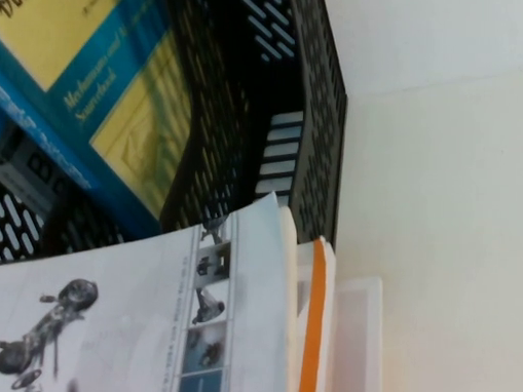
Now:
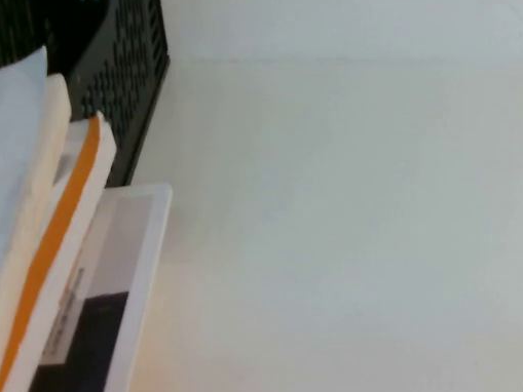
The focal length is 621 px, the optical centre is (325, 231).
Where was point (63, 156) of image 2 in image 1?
[299, 283]
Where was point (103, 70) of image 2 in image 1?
[308, 167]
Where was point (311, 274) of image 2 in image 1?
[515, 344]
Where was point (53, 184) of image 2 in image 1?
[298, 315]
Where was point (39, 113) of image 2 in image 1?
[280, 258]
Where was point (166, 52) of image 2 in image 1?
[345, 92]
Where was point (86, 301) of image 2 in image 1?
out of view
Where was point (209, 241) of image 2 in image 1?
[413, 308]
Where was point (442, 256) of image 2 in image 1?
out of view
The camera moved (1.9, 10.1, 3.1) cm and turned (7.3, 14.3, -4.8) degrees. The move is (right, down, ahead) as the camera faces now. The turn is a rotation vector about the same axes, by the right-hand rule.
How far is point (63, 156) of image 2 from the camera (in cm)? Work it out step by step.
Match in image 1: (299, 283)
Lens distortion: small
Corrected for the turn = (299, 283) rotated by (-7.3, -14.3, 4.8) degrees = (128, 359)
Disparity in y = 359 - 156 = 203 px
Pixels from centre = 359 - 231 = 128 px
Depth = (focal length × move down - pixels from centre × move ahead) / disparity = (621 × 10.1 - 128 × 3.1) / 203 = (6272.1 - 396.8) / 203 = 5875.3 / 203 = 28.9 cm
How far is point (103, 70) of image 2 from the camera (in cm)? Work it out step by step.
Match in image 1: (308, 167)
Lens distortion: small
Corrected for the turn = (308, 167) rotated by (-7.3, -14.3, 4.8) degrees = (151, 238)
Disparity in y = 238 - 70 = 168 px
Pixels from centre = 238 - 231 = 7 px
Depth = (focal length × move down - pixels from centre × move ahead) / disparity = (621 × 10.1 - 7 × 3.1) / 168 = (6272.1 - 21.7) / 168 = 6250.4 / 168 = 37.2 cm
